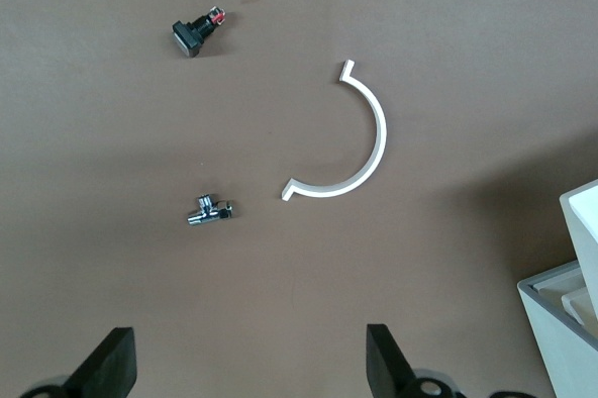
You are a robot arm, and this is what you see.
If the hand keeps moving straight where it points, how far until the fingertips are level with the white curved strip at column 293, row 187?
35.4 centimeters

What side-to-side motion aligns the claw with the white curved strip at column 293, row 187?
right by 3.0 centimeters

